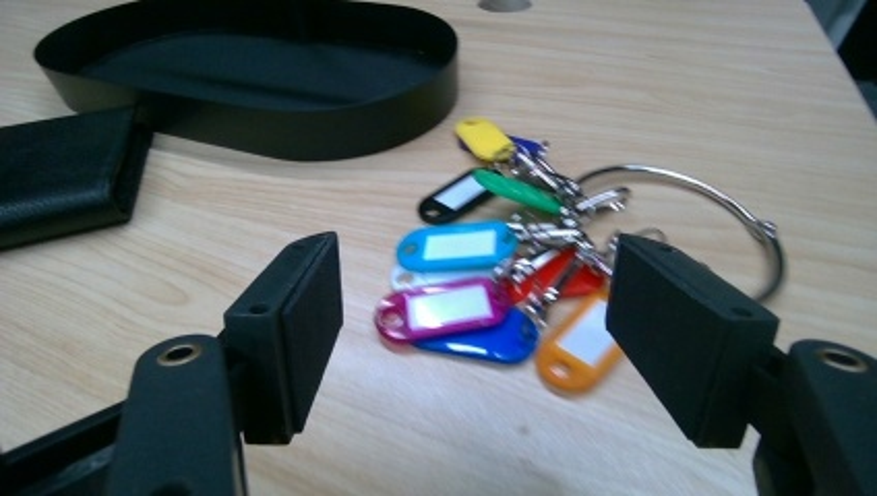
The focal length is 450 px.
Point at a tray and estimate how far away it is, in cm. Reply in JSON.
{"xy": [305, 79], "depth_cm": 31.1}
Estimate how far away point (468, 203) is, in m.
0.203
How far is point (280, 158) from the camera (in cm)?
24.2
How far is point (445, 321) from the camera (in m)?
0.155
